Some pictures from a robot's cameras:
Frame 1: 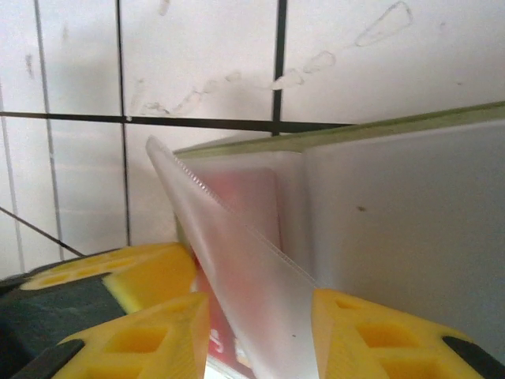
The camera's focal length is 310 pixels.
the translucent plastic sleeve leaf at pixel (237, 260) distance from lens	0.124 meters
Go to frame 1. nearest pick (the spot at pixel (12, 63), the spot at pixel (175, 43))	the spot at pixel (175, 43)
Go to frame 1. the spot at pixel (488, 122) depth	0.076 meters
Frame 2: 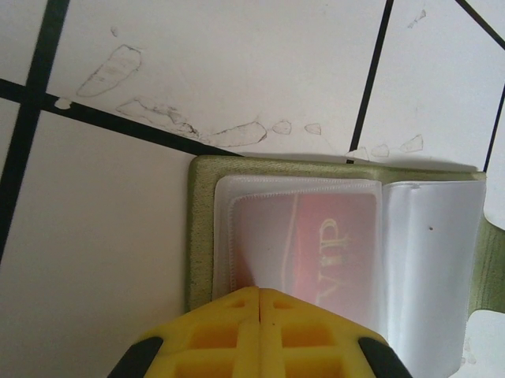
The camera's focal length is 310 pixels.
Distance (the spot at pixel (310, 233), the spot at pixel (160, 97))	0.063 meters
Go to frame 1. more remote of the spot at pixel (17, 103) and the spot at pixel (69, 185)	the spot at pixel (17, 103)
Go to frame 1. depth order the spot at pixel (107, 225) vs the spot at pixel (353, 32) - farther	the spot at pixel (107, 225)
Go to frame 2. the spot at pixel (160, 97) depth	0.083 meters
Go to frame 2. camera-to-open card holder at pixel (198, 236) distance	0.091 meters
